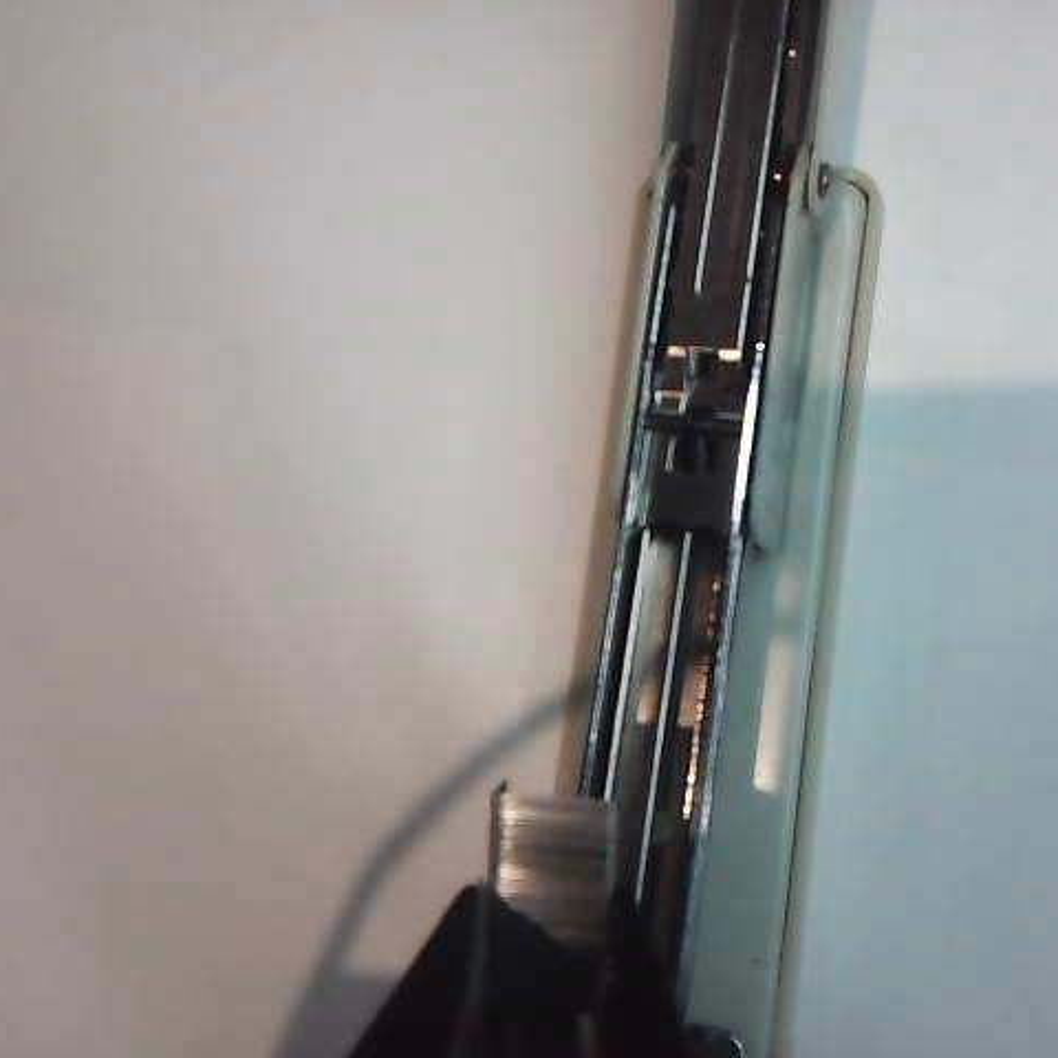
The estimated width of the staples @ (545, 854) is 12 mm.
